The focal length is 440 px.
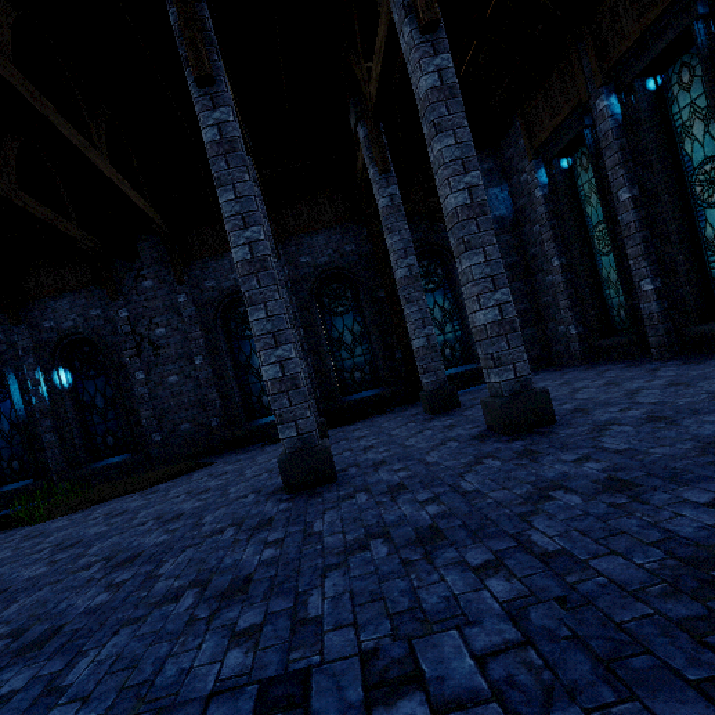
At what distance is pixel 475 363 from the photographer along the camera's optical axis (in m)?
14.3

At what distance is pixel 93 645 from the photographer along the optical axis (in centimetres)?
279

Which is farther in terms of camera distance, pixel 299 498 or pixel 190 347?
pixel 190 347

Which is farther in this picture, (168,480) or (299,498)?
(168,480)

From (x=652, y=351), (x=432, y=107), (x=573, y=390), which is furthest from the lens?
(x=652, y=351)

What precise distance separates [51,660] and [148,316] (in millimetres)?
11904

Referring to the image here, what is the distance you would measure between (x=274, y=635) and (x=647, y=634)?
72.0 inches

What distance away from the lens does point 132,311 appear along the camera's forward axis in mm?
13266

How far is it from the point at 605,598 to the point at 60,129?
9.73m

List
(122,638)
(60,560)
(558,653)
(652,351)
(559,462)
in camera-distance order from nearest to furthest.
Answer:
1. (558,653)
2. (122,638)
3. (559,462)
4. (60,560)
5. (652,351)

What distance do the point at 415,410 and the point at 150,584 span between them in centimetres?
877

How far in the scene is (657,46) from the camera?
27.6 feet

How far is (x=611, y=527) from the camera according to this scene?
2.78 metres

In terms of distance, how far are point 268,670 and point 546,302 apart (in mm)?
13498

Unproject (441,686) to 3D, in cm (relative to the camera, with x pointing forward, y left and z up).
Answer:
(177, -35, -137)

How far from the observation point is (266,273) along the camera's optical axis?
5.95 m

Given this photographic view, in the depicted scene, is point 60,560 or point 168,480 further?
point 168,480

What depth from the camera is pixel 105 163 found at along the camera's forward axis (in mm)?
9314

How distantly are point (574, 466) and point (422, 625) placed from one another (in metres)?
2.56

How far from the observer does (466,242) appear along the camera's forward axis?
6201 millimetres

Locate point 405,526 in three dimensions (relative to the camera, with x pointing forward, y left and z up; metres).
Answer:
(3.62, -0.40, -1.41)

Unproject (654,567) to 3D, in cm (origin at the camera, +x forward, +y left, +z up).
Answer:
(225, -150, -107)

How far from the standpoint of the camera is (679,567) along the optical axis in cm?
221
